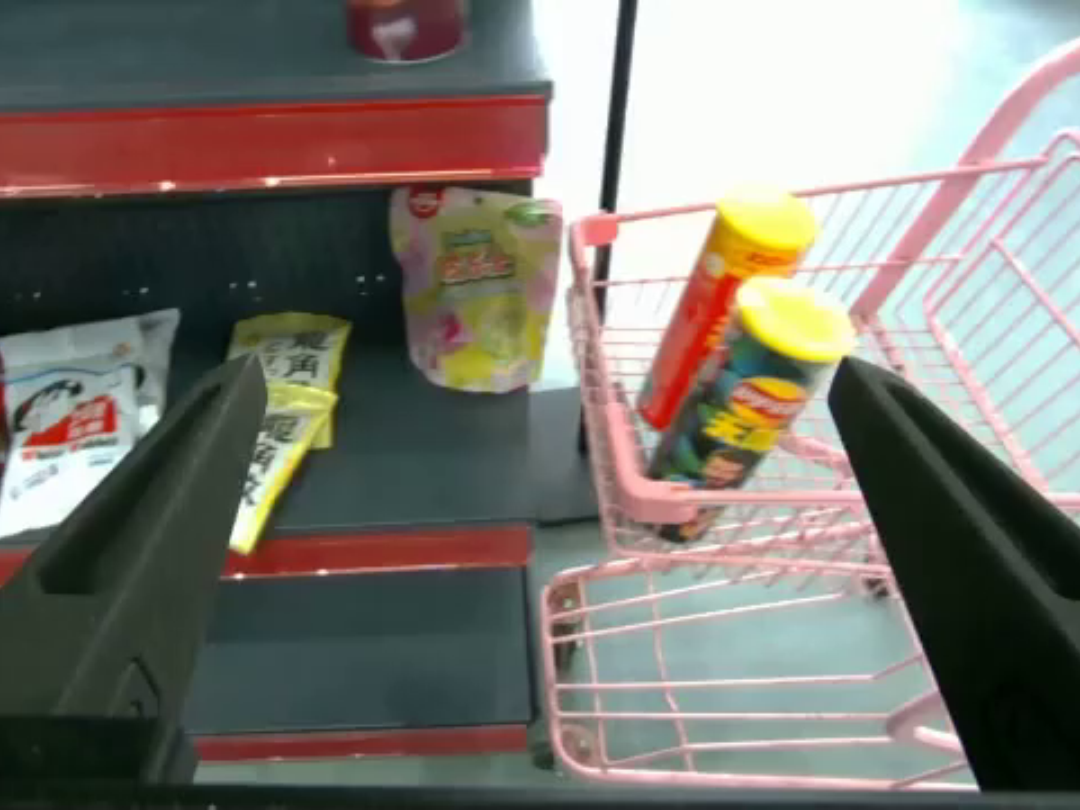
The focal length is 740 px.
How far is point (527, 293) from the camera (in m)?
0.735
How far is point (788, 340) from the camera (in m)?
0.413
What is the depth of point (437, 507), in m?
0.702
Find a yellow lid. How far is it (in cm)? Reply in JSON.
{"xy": [793, 316], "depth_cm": 42.0}
